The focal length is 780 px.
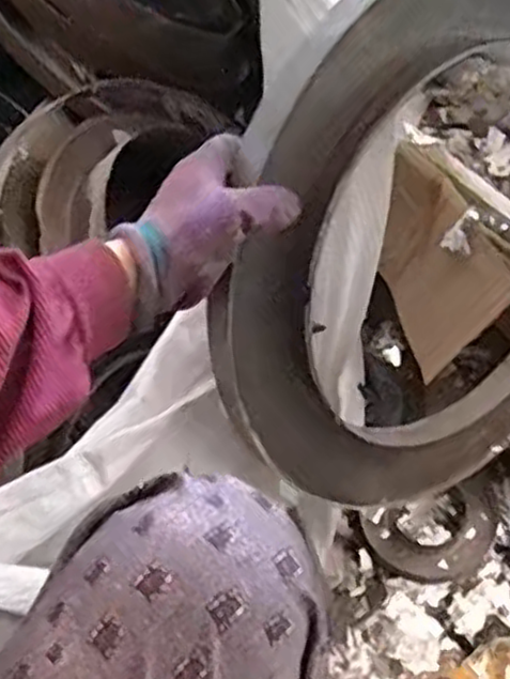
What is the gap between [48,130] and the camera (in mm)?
657

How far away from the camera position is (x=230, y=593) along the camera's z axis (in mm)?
319

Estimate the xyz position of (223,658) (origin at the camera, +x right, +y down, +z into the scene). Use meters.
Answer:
(-0.013, 0.132, 0.315)

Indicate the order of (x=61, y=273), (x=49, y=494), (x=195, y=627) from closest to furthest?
(x=195, y=627)
(x=61, y=273)
(x=49, y=494)

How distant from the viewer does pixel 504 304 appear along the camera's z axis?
29.87 inches

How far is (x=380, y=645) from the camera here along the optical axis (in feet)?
2.566

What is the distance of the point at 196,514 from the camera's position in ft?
1.103

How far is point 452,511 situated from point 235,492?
54.6cm

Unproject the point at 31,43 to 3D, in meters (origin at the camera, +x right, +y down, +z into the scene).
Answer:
(-0.202, -0.268, 0.751)

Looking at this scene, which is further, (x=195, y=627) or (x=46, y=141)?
(x=46, y=141)

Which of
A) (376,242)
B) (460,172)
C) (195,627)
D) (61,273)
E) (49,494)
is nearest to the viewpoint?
(195,627)

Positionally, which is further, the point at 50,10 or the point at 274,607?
the point at 50,10

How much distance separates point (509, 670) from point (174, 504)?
0.307m

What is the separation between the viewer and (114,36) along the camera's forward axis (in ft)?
2.585

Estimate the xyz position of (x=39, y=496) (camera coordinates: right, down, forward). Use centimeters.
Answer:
(-13.7, 10.1, 49.9)

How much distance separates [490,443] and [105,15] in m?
0.553

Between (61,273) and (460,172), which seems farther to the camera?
(460,172)

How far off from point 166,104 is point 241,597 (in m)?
0.496

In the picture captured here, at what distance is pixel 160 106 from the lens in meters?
0.699

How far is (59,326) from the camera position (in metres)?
0.394

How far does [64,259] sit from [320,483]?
32.6 cm

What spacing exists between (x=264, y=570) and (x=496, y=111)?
836 millimetres

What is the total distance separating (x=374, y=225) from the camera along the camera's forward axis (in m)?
0.584
